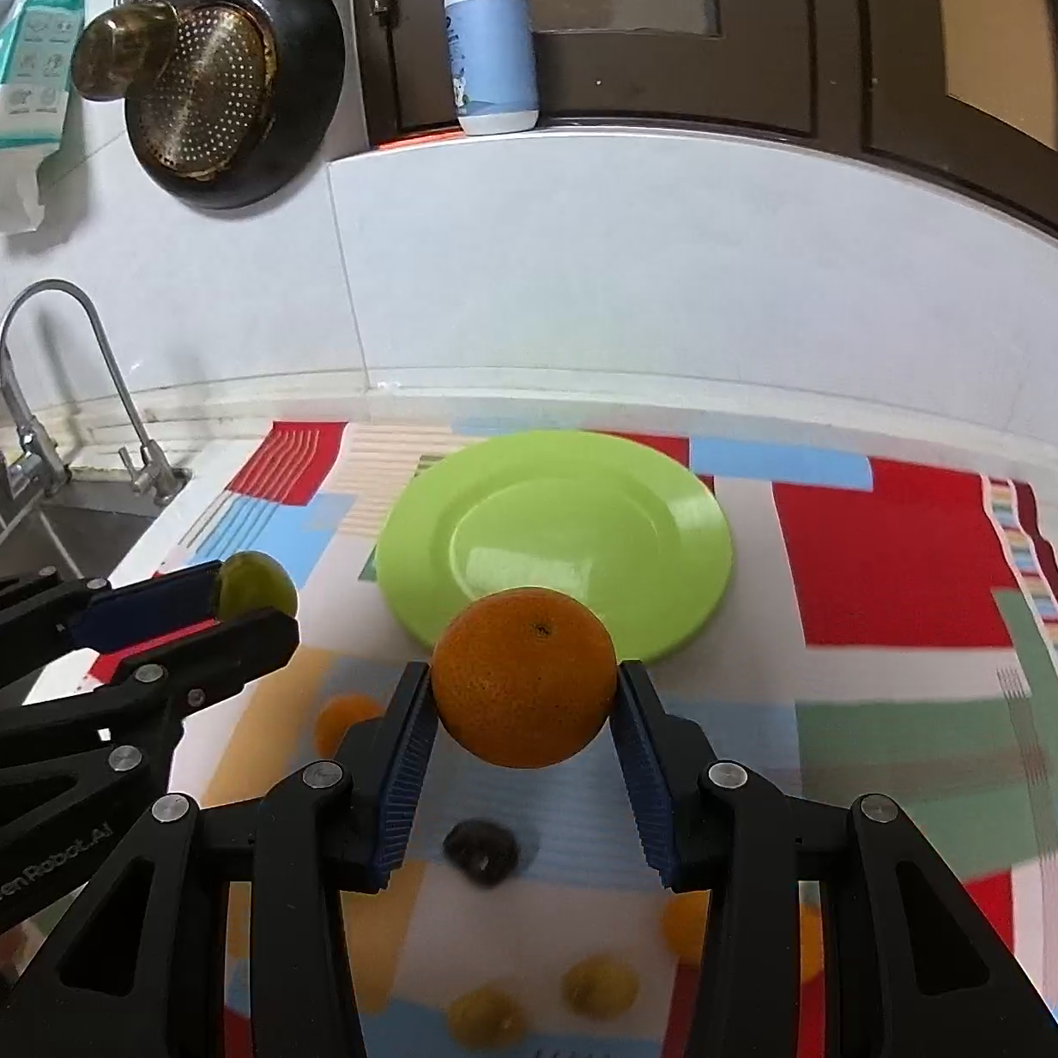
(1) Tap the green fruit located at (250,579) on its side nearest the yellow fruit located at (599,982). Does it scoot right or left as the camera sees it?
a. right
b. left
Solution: b
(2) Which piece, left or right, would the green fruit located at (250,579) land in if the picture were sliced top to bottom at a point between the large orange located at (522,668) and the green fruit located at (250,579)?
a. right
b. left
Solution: b
